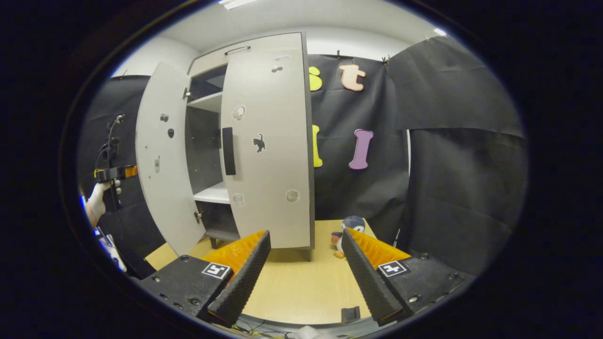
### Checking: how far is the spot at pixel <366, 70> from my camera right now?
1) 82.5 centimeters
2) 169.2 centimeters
1

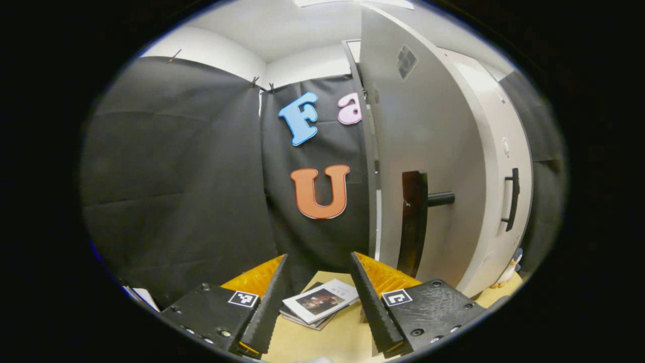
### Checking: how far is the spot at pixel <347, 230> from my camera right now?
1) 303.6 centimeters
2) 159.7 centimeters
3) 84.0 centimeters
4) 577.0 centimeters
3

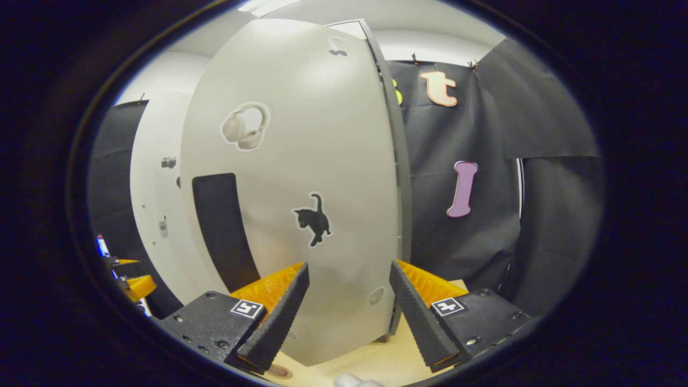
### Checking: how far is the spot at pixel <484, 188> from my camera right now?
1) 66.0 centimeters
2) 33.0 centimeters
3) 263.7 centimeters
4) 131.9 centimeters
1

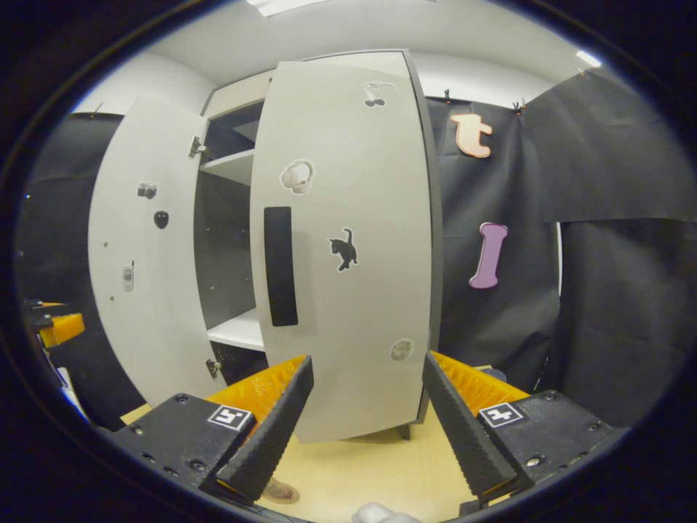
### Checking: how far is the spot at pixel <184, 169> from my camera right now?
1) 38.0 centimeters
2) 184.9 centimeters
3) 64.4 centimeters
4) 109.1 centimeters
1

